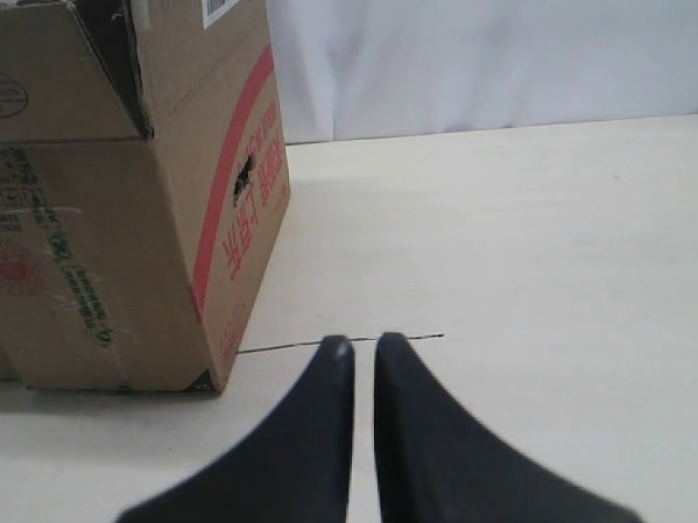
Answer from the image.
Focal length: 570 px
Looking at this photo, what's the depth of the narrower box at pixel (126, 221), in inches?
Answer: 11.8 inches.
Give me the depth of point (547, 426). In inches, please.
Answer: 13.2 inches.
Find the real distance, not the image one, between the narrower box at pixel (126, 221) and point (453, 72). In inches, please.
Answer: 18.2 inches.
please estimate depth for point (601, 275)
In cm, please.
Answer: 44.3 centimetres.
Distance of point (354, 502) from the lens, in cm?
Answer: 30.9 centimetres.
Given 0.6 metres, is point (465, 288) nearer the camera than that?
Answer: Yes.
